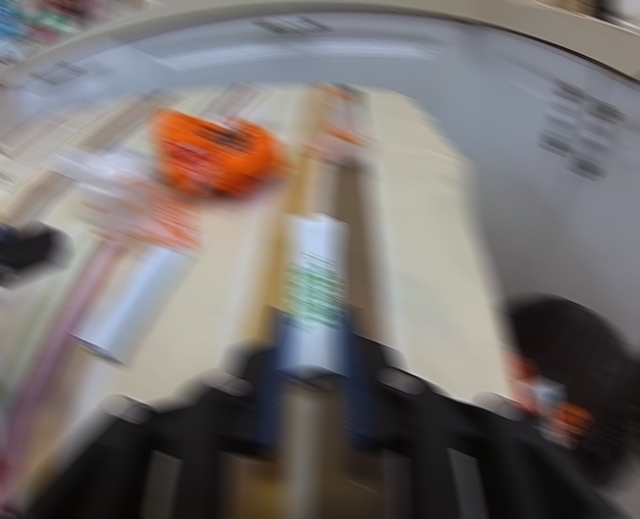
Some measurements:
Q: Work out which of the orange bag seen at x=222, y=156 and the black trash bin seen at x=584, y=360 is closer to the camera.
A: orange bag
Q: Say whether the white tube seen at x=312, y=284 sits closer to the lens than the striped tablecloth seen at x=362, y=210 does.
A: Yes.
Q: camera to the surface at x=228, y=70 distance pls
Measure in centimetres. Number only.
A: 61.0
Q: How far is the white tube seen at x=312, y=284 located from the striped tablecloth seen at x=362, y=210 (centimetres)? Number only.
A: 8.5
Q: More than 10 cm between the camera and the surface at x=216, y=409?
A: No.
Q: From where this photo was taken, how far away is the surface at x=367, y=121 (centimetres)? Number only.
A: 31.8
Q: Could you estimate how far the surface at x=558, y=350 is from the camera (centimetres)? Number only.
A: 36.6
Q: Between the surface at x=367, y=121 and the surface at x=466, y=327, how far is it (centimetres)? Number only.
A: 25.0
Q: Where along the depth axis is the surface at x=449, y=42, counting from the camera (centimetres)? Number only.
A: 58.7
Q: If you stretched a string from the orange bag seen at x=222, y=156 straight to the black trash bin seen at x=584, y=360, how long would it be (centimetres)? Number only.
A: 49.2
